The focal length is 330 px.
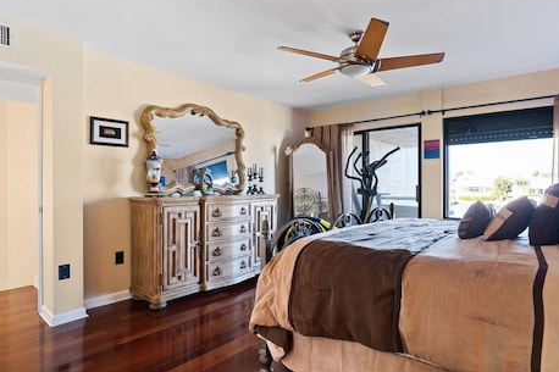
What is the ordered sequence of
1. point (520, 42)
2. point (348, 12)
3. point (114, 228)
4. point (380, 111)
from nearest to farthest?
point (348, 12) < point (520, 42) < point (114, 228) < point (380, 111)

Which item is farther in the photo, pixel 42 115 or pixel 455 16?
pixel 42 115

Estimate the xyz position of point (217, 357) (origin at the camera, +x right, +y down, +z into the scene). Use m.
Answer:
(-0.40, 1.12, 2.20)

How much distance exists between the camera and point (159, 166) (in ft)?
11.4

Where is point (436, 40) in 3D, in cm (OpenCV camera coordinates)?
(134, -124, 278)

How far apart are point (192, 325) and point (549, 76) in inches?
170

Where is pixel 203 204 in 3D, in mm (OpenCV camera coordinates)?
(-777, 189, 3465)

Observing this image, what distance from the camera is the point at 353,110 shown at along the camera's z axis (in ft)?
16.4

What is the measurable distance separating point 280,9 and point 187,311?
260cm

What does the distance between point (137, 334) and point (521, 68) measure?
442cm

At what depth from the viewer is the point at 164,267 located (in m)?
3.14

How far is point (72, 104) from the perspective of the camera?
2903 millimetres

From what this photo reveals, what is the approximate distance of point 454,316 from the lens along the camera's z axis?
128 cm

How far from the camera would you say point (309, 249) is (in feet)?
5.99

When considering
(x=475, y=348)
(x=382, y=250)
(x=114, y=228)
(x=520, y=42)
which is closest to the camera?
(x=475, y=348)

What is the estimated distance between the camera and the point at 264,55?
10.3 feet

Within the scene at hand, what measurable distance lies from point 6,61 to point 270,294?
259 cm

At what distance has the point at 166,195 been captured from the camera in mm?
3575

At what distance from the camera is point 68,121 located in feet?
9.46

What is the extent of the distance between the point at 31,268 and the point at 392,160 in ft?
15.6

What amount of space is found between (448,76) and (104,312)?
4.23 m

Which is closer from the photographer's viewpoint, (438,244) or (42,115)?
(438,244)

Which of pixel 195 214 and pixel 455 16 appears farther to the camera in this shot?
pixel 195 214
